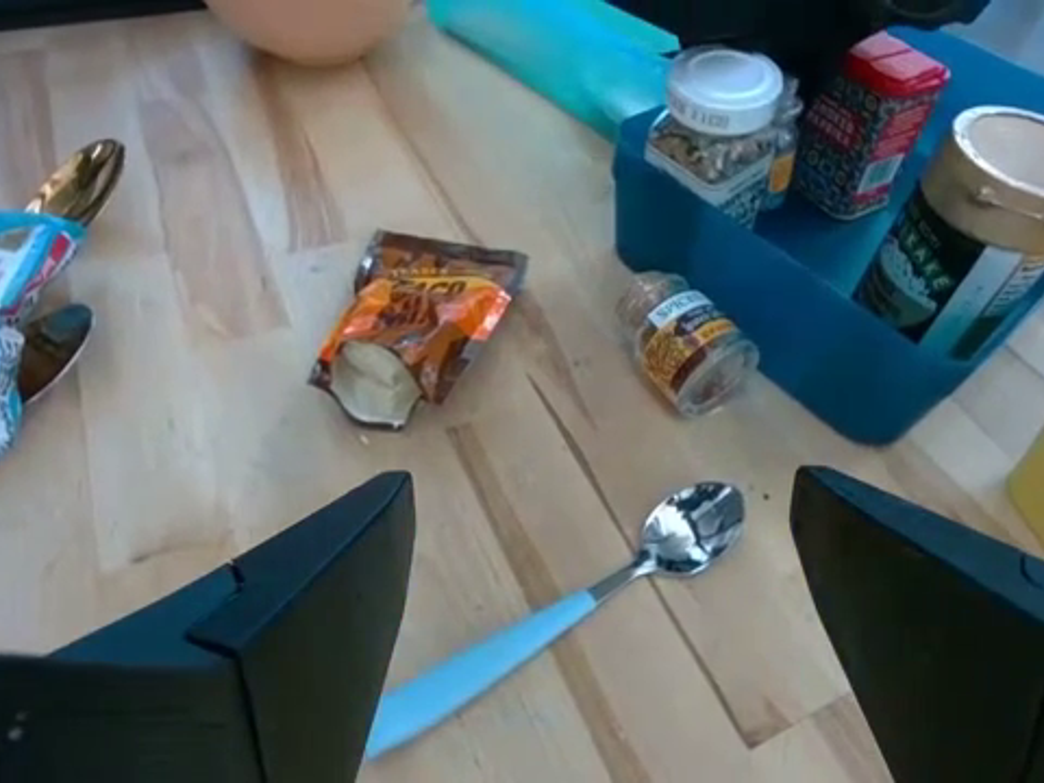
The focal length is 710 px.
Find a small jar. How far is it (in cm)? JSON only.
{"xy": [694, 355], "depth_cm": 28.1}
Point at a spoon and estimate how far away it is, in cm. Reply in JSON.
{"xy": [694, 520], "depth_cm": 25.8}
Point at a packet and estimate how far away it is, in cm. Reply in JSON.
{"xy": [433, 286], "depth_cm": 32.8}
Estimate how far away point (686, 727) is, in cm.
22.7
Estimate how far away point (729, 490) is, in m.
0.264
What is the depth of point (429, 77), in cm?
46.8
